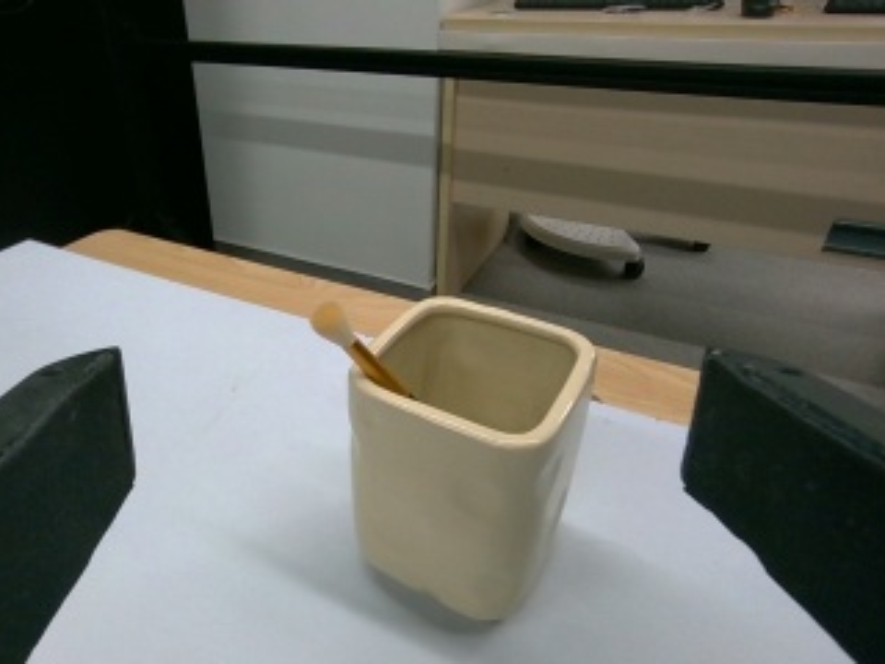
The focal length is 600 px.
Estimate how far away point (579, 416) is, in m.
0.227
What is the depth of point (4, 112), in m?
1.340
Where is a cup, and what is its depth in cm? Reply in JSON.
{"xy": [466, 449], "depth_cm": 20.1}
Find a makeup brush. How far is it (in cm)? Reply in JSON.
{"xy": [330, 325], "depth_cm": 21.0}
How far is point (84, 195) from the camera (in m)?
1.559
